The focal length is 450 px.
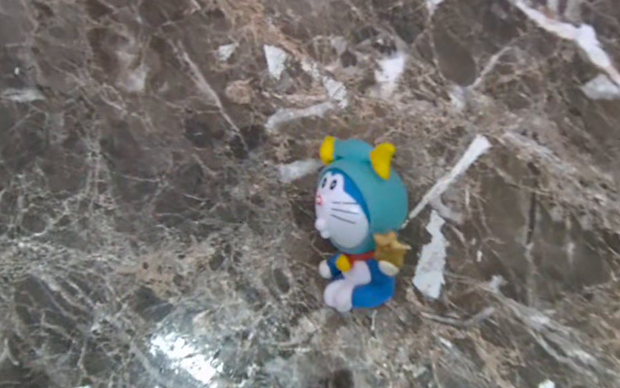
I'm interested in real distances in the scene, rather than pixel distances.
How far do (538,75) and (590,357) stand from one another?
9.5cm

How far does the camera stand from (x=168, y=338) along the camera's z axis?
0.522 ft

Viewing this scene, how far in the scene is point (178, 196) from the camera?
159mm

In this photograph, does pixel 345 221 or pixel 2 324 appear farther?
pixel 2 324

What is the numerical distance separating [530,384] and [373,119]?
0.103 meters

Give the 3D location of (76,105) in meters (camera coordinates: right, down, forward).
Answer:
(-0.078, -0.028, 0.161)

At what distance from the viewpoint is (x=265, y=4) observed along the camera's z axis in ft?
0.519

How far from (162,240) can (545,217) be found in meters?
0.133

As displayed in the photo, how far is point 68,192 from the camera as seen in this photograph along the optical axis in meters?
0.161

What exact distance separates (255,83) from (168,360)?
0.093m

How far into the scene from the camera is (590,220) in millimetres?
151

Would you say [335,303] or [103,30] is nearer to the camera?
[335,303]

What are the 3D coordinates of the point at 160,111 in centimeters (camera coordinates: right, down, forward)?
(-5.0, -2.6, 16.0)

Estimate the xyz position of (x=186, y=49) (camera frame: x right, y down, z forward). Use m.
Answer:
(-0.041, -0.046, 0.159)

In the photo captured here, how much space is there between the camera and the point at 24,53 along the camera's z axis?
0.533 ft

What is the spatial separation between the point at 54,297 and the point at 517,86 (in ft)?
0.566

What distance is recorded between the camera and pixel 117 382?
0.525 feet

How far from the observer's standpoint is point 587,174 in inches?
5.95

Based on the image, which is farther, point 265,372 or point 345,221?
point 265,372

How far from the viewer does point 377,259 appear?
12.8cm

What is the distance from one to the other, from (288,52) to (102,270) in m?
0.094
